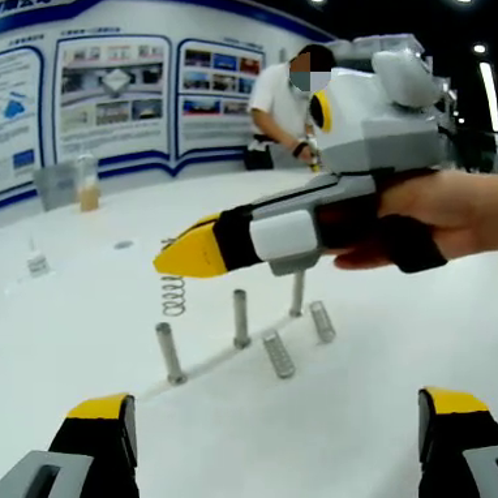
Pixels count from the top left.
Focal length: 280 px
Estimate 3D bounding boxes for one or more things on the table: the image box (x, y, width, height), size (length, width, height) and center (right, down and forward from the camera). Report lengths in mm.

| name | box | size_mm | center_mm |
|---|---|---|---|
| metal rod | [156, 322, 30, 63] | [14, 7, 57] | [-62, 84, 198] |

